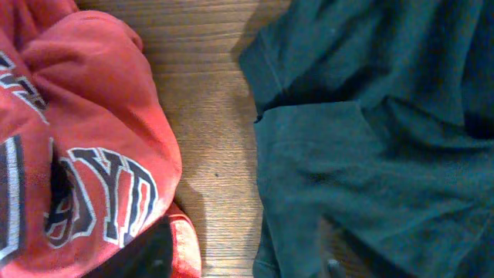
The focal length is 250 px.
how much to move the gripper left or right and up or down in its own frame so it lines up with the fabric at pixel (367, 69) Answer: Right by 8 cm, then up by 4 cm.
